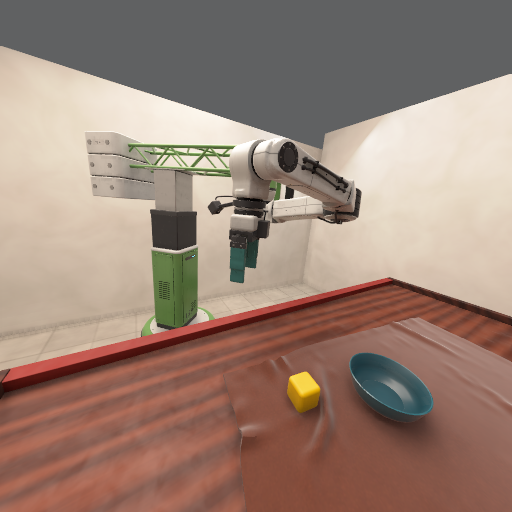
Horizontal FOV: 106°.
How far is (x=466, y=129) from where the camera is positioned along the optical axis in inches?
60.36

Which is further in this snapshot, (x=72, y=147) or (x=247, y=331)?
(x=72, y=147)

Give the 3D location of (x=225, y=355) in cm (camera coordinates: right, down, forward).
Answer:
(-8.2, 26.7, 51.7)

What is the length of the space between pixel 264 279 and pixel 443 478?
2481 mm

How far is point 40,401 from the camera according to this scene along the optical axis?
1.210 ft

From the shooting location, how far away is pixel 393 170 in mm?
1982

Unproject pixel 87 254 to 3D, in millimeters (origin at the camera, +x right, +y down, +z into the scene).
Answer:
(-1467, -13, 1676)

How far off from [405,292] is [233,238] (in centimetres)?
112.9

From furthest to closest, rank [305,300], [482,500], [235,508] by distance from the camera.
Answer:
[305,300] > [482,500] > [235,508]

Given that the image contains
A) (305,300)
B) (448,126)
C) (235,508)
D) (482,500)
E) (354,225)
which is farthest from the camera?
(354,225)

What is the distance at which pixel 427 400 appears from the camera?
15.03 inches

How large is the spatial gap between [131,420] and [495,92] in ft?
8.80

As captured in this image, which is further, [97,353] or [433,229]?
[433,229]

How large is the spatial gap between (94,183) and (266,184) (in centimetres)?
92.0

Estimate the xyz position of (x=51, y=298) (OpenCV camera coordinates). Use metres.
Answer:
(-1.731, 0.360, 1.630)

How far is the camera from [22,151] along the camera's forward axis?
1346 millimetres

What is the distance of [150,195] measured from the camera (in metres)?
1.02

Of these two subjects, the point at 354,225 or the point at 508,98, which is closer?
the point at 508,98

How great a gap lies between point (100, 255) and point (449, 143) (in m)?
3.17

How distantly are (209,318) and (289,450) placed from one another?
89.4 cm

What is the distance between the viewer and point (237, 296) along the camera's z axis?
2526 mm

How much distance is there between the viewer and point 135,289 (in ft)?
6.38

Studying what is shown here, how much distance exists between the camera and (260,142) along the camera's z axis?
345 millimetres
